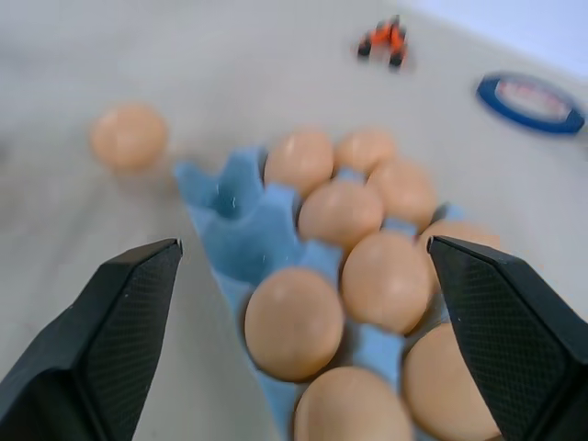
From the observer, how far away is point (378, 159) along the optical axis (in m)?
0.230

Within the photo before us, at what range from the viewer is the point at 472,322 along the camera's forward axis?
81mm

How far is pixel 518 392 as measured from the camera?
6.6cm

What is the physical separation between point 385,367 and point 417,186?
10.8 cm

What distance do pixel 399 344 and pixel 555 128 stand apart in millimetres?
352

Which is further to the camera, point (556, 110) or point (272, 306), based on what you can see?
point (556, 110)

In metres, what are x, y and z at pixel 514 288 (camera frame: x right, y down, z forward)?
(0.043, 0.013, 0.068)

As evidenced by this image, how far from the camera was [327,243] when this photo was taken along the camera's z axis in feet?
0.604

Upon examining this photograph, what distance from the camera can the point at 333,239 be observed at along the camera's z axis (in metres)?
0.184

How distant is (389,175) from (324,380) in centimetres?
12.5

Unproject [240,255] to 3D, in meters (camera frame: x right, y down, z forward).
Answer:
(-0.026, 0.021, 0.196)

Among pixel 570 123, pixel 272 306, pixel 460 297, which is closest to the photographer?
pixel 460 297

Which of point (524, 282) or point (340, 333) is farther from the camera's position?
point (340, 333)

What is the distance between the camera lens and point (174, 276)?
3.81 inches

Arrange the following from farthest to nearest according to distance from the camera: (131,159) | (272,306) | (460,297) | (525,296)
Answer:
(131,159) > (272,306) > (460,297) > (525,296)

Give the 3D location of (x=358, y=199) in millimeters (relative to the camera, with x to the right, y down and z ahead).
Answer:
(36, -9, 188)

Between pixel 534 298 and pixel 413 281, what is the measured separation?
0.098 meters

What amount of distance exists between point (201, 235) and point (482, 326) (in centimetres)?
13.4

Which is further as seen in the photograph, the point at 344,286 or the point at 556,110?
the point at 556,110

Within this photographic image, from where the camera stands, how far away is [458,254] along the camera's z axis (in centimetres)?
8.8

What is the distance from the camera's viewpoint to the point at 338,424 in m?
0.122

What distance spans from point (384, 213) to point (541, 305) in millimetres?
138

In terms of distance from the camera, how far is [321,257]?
0.176m
